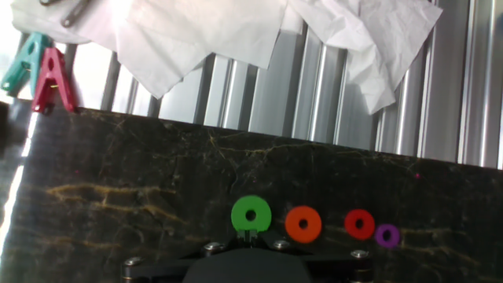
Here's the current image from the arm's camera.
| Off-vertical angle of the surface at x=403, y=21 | 88 degrees |
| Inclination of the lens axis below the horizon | 82 degrees |
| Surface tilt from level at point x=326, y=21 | 28 degrees |
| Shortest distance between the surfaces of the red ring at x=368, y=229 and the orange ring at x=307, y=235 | 2.1 centimeters |
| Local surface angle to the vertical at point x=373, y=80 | 25 degrees |
